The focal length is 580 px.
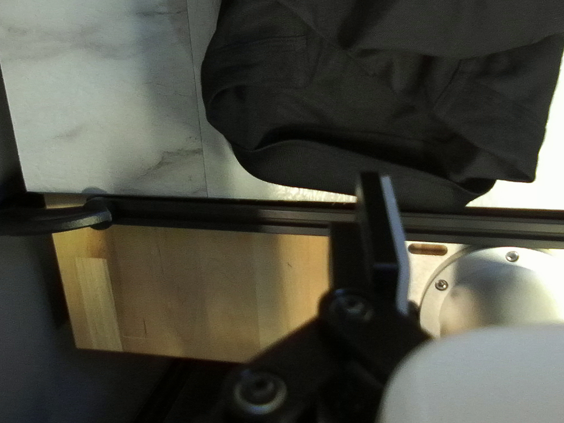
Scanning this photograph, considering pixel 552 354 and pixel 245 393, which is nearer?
pixel 552 354

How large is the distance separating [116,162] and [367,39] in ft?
0.751

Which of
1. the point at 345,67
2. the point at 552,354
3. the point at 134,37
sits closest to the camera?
the point at 552,354

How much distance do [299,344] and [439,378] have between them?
0.114ft

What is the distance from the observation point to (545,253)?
0.415 m

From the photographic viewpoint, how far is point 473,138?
0.350 meters

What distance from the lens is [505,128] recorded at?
34.9cm

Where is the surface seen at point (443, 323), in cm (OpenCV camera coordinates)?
(11.3, 7.9, 40.4)

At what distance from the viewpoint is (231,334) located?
516mm

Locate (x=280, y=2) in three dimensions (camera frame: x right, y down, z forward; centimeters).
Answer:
(-0.1, -12.6, 34.8)

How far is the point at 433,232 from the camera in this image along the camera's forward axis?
0.421m

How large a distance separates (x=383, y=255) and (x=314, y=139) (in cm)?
29.5

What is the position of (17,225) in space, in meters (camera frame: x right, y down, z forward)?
(-0.202, 0.011, 0.453)

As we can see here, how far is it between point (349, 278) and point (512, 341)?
0.138 ft

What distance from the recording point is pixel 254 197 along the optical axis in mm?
450

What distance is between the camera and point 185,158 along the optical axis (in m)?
0.450

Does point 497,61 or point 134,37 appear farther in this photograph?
point 134,37

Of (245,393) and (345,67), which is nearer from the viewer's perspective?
(245,393)

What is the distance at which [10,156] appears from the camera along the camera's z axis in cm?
48.9

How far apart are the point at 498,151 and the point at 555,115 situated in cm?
6.4

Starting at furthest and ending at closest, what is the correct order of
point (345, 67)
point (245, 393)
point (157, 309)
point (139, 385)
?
1. point (139, 385)
2. point (157, 309)
3. point (345, 67)
4. point (245, 393)

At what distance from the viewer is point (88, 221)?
0.454 metres

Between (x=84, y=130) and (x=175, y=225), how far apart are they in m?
0.102
